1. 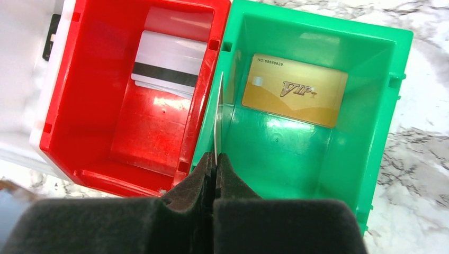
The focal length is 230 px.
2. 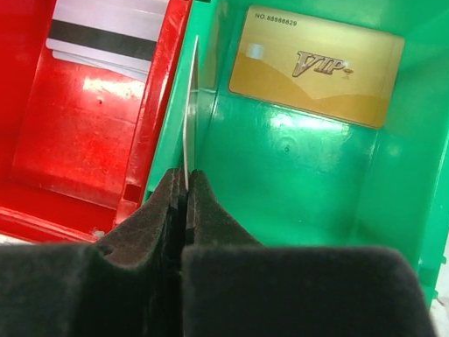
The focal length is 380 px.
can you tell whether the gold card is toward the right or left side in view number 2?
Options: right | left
right
